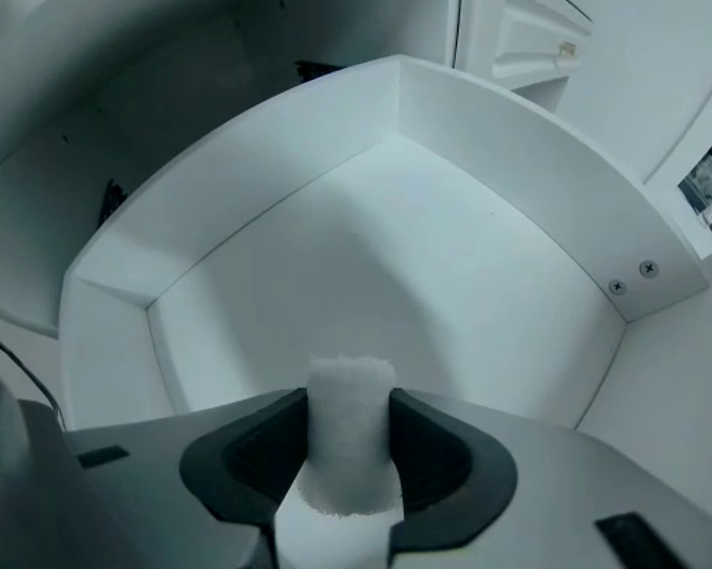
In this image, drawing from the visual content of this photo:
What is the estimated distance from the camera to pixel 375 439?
93mm

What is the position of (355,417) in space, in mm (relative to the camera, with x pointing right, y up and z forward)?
(0, -63, 95)

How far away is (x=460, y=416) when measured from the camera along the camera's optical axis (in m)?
0.072

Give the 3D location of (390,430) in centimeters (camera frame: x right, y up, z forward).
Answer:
(1.6, -7.1, 9.4)

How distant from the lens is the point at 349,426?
0.094 meters

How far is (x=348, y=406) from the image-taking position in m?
0.097

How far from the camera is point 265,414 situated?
0.076 m

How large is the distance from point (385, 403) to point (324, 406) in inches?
1.15

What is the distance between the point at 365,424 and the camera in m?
0.094

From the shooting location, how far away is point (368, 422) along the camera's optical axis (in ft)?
0.310

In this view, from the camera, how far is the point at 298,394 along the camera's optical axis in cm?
9.7
